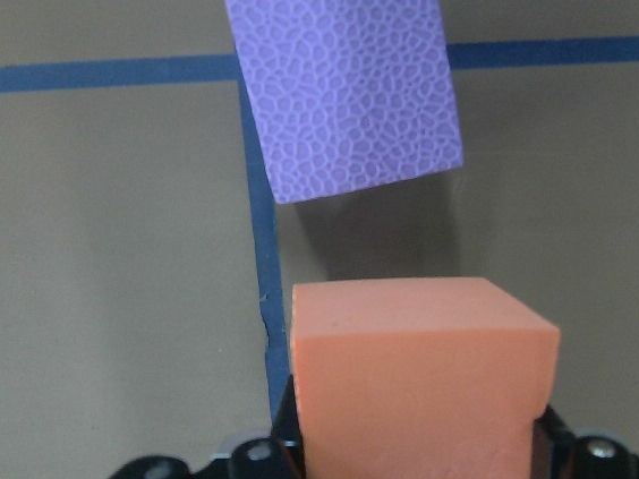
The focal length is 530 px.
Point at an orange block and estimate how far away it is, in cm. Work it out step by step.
Position in the image: (424, 376)
Endpoints: (298, 410), (542, 410)
Apparent size = 542 - 298 = 244 px
Actual size ≈ 5.8 cm
Depth = focal length × actual size / apparent size = 530 × 5.8 / 244 = 12.6 cm
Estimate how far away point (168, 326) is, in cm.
23.3
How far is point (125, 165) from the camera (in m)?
0.22
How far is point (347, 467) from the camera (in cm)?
12.7
